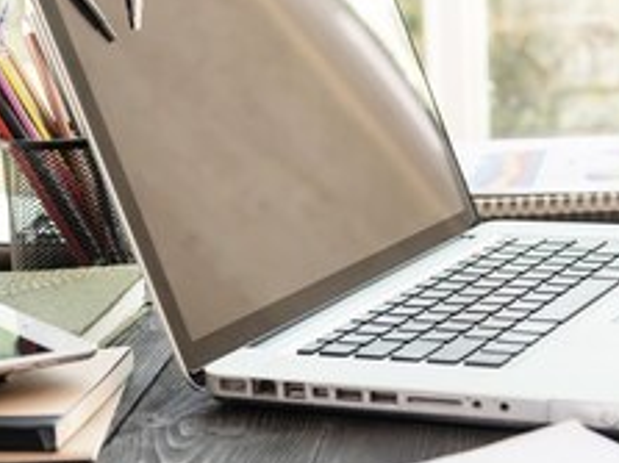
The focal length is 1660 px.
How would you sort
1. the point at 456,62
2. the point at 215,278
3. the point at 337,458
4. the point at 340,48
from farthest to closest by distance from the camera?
the point at 456,62 → the point at 340,48 → the point at 215,278 → the point at 337,458

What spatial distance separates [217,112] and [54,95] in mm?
269

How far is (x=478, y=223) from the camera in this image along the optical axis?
53.8 inches

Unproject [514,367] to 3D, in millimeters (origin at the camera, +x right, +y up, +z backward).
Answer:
(116, -77, -939)

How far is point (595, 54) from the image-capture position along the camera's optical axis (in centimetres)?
273

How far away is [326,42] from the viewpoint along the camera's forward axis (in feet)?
4.22

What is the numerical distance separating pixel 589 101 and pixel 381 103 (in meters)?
1.49

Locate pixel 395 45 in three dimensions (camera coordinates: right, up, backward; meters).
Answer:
(0.07, 0.15, -1.39)

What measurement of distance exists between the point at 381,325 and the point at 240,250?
0.10 metres

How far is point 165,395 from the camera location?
103cm

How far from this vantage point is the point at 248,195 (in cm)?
111

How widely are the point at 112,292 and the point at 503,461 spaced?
446 millimetres

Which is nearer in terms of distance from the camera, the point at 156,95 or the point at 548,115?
the point at 156,95

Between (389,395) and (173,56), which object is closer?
(389,395)

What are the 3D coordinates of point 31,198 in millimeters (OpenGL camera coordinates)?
(-224, 27, -1338)

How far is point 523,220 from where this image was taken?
141cm

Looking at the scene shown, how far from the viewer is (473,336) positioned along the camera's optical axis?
1.00 metres

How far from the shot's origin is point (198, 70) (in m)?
1.13

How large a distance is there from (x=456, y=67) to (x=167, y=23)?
5.39 ft

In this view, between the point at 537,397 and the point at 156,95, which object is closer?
the point at 537,397

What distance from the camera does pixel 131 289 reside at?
121 cm

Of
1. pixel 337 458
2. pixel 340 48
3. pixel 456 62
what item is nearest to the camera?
pixel 337 458

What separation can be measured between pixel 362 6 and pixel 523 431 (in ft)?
1.84
